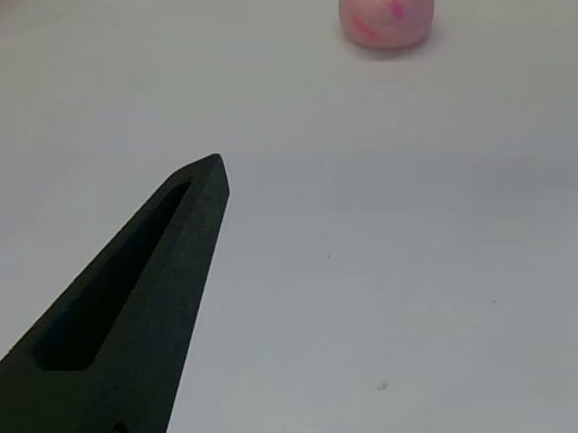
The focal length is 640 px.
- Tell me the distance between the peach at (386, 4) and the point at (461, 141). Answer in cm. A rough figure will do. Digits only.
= 11
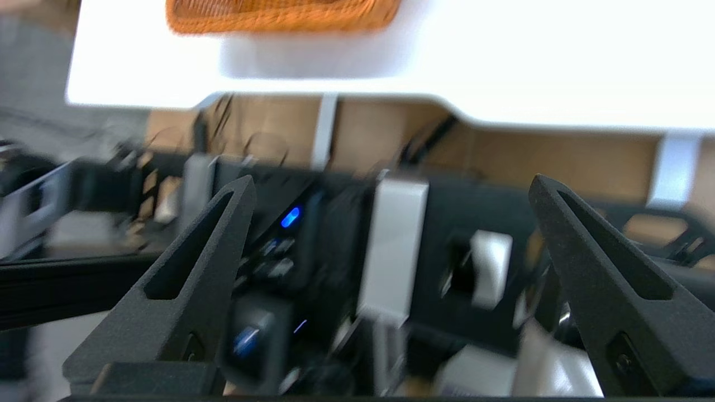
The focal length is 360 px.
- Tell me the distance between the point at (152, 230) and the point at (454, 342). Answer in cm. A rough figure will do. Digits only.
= 45
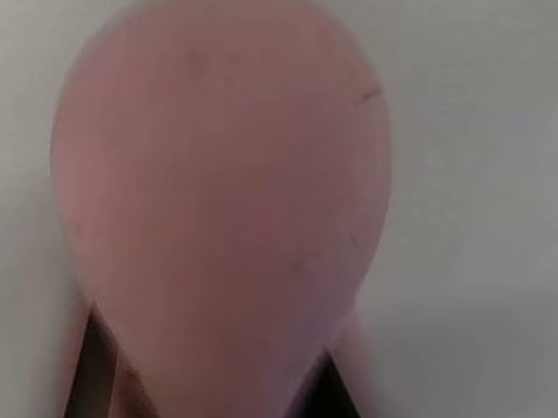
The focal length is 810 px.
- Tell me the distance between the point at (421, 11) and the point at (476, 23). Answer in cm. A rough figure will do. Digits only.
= 1
